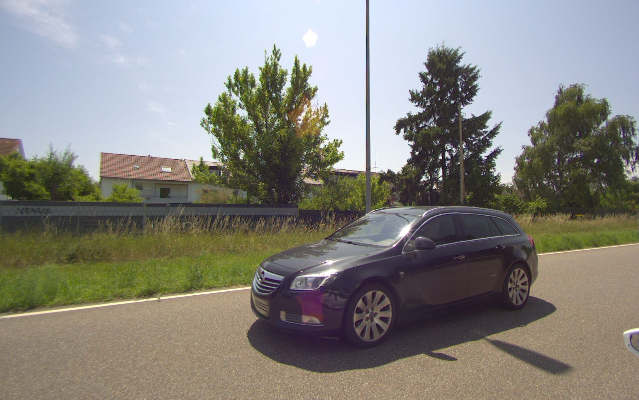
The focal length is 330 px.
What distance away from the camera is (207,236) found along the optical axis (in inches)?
413

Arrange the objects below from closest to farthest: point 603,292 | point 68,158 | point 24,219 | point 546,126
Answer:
point 603,292
point 24,219
point 68,158
point 546,126

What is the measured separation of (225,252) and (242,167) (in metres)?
11.1

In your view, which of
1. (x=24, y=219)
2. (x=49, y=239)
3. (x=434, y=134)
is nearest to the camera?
(x=49, y=239)

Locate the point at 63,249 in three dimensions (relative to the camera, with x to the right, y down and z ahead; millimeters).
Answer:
(-6713, 1180, 8499)

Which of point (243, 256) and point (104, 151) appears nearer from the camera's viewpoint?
point (243, 256)

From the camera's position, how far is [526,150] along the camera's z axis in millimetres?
36281

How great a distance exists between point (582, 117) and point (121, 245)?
43049mm

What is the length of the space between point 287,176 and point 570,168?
3661cm

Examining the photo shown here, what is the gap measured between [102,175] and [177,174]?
8507 millimetres

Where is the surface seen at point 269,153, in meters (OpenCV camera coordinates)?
(-2.84, -2.55, 17.81)

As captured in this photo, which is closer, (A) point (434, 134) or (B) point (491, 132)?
(A) point (434, 134)

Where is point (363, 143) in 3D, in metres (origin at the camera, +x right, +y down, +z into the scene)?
(1.13, -1.55, 8.92)

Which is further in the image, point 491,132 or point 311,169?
point 491,132

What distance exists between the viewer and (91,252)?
8488mm

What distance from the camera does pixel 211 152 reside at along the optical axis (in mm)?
23827

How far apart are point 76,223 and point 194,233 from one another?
321 inches

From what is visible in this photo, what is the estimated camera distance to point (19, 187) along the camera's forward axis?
871 inches

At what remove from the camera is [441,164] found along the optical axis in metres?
31.8

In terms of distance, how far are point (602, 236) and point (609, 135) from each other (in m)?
23.0

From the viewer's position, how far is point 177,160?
48268mm

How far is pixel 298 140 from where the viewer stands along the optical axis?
702 inches

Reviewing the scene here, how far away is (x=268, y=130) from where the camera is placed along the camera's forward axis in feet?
60.8
